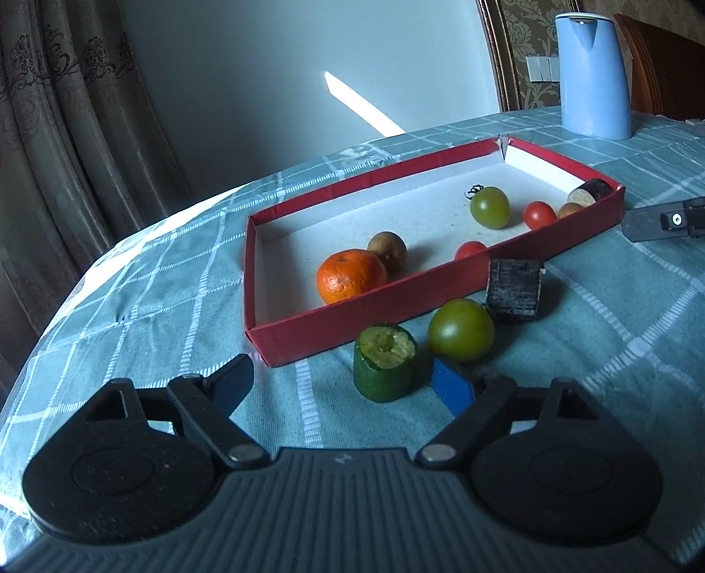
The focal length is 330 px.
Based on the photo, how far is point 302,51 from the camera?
0.913 m

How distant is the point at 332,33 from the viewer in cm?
87.2

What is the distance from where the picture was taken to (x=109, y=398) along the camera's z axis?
74mm

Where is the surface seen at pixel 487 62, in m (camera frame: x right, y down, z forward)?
(0.475, -0.714, 0.837)

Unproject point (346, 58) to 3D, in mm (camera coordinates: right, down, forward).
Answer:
(9, -737, 922)

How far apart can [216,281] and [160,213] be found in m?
0.969

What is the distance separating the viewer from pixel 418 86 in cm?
95.8

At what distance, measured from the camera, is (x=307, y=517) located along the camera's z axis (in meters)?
0.043

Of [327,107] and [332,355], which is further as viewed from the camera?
[327,107]

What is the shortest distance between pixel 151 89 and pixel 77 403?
49.26 inches

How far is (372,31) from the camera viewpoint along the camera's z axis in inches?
33.79

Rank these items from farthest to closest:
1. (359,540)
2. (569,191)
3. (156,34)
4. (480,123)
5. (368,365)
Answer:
(156,34), (480,123), (569,191), (368,365), (359,540)

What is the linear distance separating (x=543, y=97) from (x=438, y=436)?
1.201m

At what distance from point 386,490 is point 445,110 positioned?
1184mm

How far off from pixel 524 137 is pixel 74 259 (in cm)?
105.0

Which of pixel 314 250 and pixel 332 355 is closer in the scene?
pixel 332 355

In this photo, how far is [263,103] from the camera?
1.024 m

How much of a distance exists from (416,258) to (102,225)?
0.921 metres

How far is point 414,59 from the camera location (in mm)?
902

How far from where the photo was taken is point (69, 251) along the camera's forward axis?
64.4 cm

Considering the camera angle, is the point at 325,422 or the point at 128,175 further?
the point at 128,175

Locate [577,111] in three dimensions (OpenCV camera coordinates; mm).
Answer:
(413, -295, 414)

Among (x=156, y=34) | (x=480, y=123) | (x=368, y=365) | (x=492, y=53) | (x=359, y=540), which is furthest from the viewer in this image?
(x=156, y=34)
